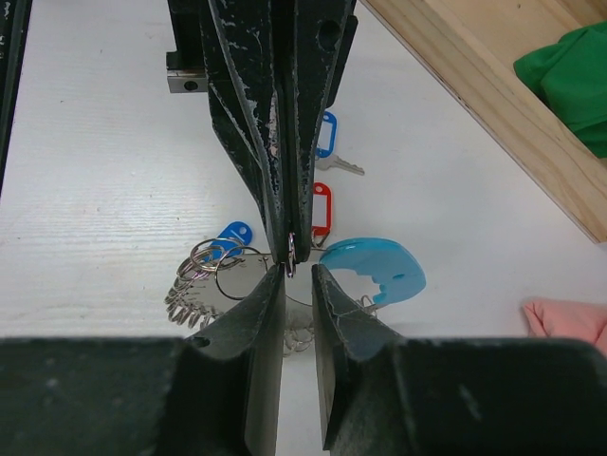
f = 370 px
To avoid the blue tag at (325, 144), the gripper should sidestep left.
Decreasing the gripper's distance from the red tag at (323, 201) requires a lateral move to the right.
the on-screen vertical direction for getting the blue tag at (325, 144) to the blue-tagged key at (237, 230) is down
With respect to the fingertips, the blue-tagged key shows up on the left side of the frame.
